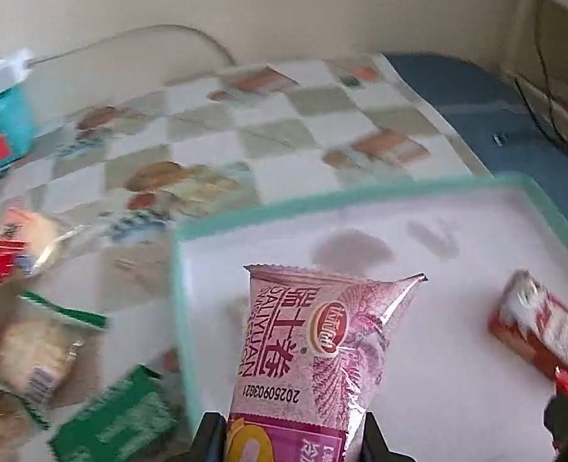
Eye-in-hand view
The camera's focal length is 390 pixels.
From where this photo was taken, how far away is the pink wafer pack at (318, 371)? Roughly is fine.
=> roughly 10 cm
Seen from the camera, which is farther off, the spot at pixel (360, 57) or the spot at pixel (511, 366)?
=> the spot at pixel (360, 57)
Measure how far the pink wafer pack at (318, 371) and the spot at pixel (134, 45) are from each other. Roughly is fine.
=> roughly 47 cm
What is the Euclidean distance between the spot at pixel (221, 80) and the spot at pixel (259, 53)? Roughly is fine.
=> roughly 8 cm
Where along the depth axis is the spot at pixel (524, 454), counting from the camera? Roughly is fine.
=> roughly 16 cm
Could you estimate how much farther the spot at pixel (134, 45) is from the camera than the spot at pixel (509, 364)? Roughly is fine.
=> roughly 22 cm
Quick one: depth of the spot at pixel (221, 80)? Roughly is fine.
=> roughly 45 cm
